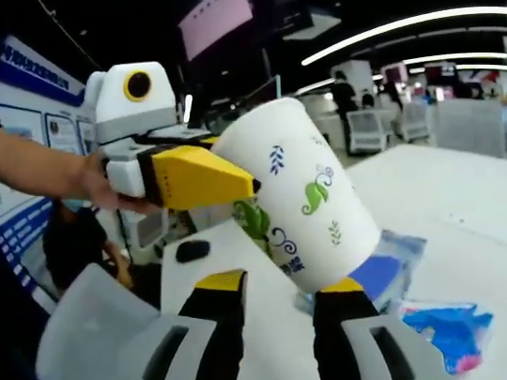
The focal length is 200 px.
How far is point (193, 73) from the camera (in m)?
0.75
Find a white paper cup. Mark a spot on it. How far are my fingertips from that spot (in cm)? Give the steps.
Where the fingertips would meet: pixel (292, 265), depth ≈ 12.8 cm
White paper cup: pixel (307, 219), depth ≈ 8.0 cm
Ahead = object depth − fingertip depth = 8.0 − 12.8 = -4.8 cm
Right of the fingertips ≈ 0.2 cm
Down from the fingertips ≈ -4.1 cm
Straight-line distance = √(ahead² + right² + down²) = √((-4.8)² + 0.2² + (-4.1)²) = 6.3 cm
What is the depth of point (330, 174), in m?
0.08
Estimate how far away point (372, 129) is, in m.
2.25
